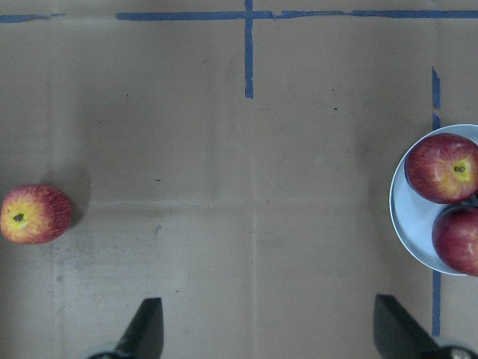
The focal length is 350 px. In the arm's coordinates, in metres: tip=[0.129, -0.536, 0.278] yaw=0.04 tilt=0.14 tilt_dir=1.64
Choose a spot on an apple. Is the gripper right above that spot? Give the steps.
Apple: pixel (35, 215)
Going straight down, the gripper lands at: (252, 236)
Offset right in the image ≈ -0.242 m
Offset up in the image ≈ 0.034 m
Image right, in the arm's axes = (cos(yaw), sin(yaw)) = (cos(0.04), sin(0.04)) = (0.999, 0.040)
Image up, in the arm's axes = (-sin(yaw), cos(yaw)) = (-0.040, 0.999)
Move = offset right * image right + offset up * image up = -0.242 * (0.999, 0.040) + 0.034 * (-0.040, 0.999) = (-0.243, 0.024) m
Target = tip + move = (0.129, -0.536) + (-0.243, 0.024) = (-0.114, -0.512) m
Length of the move = sqrt((-0.243)^2 + 0.024^2) = 0.244 m
Lined up (within 0.02 m)? 0.244 >= 0.02, so no
